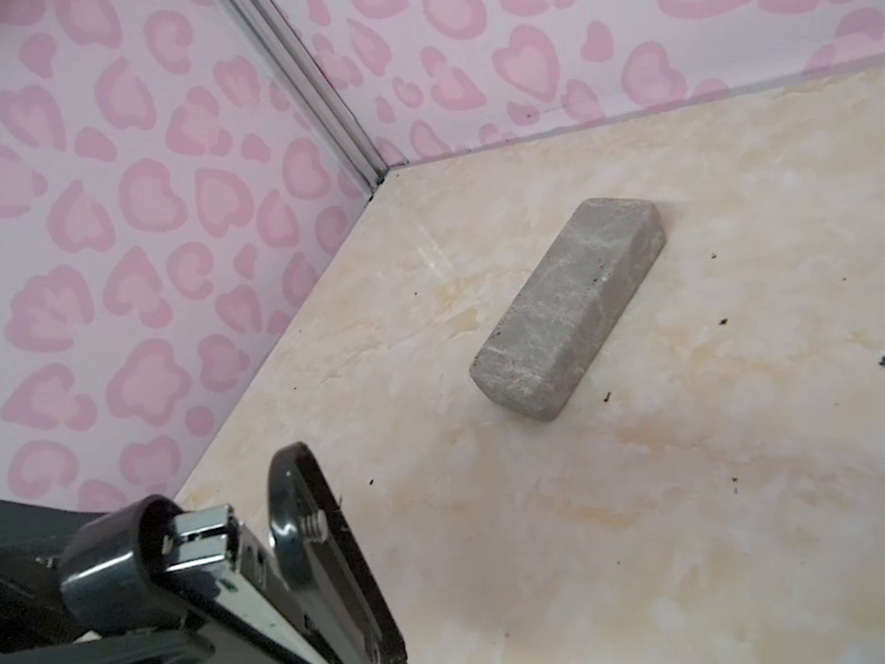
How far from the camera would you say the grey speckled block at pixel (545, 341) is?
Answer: 416 millimeters
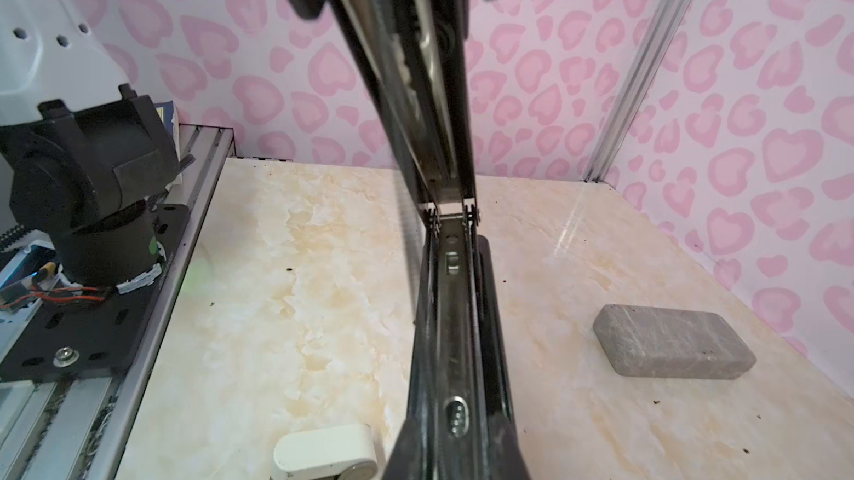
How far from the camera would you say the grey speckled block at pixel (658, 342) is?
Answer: 376 millimeters
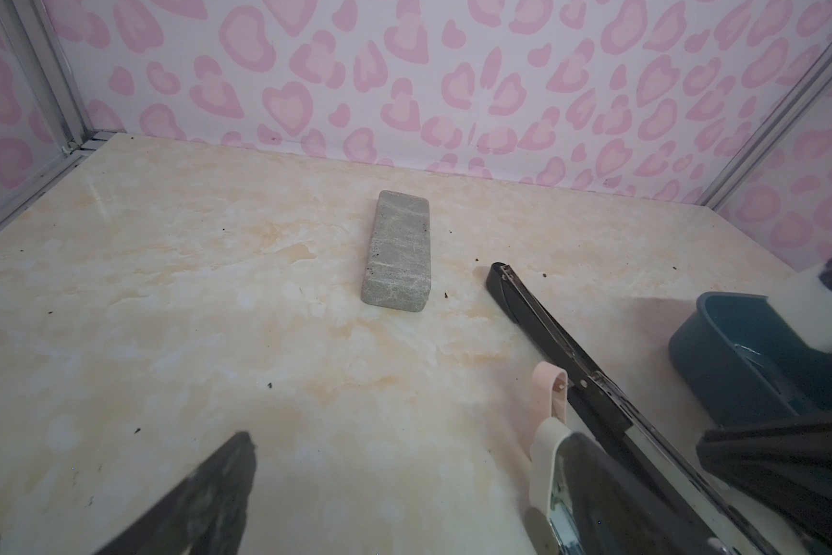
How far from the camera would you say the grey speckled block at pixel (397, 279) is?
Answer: 306 millimeters
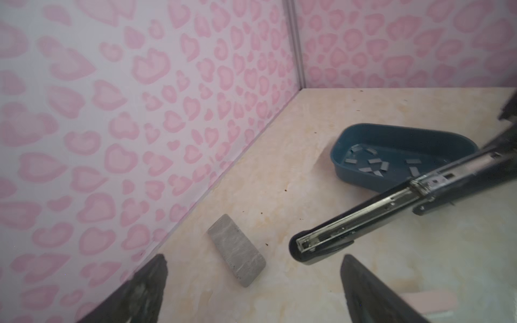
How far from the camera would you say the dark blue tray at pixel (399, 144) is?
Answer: 456 millimeters
